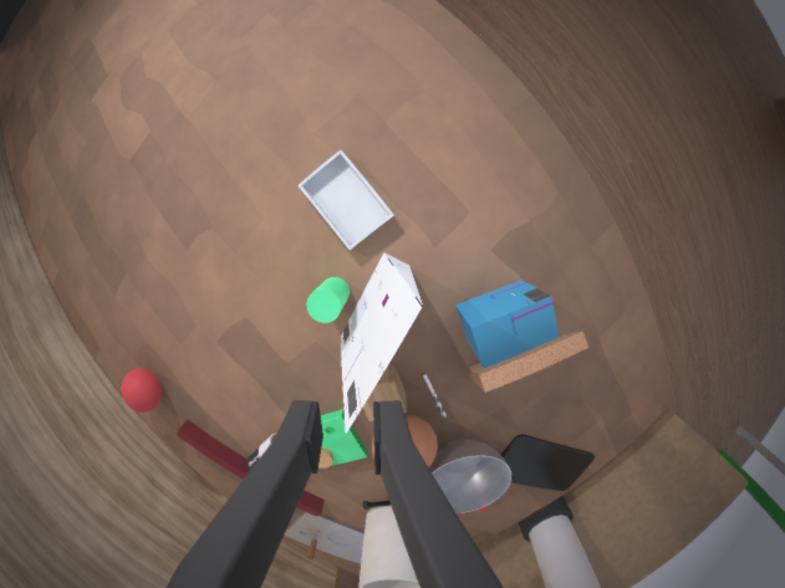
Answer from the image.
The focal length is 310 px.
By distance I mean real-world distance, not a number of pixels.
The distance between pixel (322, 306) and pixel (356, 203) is 9.6 centimeters.
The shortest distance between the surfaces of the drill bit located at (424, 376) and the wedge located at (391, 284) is 6.3 centimeters.
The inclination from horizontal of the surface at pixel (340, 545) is 6 deg.
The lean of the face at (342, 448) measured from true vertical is 90 deg.
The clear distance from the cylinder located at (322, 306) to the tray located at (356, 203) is 2.9 centimeters.
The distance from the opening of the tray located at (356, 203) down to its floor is 0.9 centimeters.
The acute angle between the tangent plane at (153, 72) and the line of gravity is 90 deg.
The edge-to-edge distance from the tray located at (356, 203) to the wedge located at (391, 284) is 2.1 centimeters.
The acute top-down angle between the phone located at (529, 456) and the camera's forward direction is 66 deg.
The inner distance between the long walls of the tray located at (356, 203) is 4.4 centimeters.
